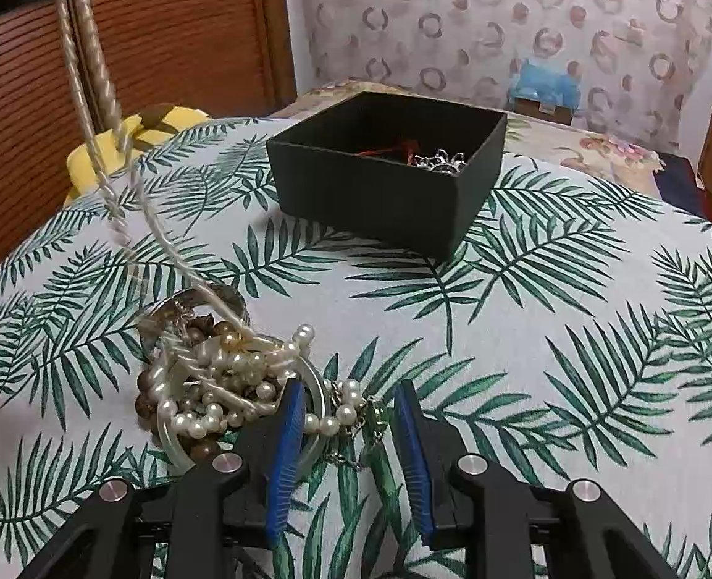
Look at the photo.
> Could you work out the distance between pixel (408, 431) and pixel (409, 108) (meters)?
0.269 meters
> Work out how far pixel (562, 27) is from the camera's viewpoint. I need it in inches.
53.7 inches
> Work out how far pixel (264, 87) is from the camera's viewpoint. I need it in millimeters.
1246 millimeters
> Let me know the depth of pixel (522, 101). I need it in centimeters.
157.3 centimeters
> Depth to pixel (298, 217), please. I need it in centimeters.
26.0 centimeters
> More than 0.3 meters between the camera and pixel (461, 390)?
no
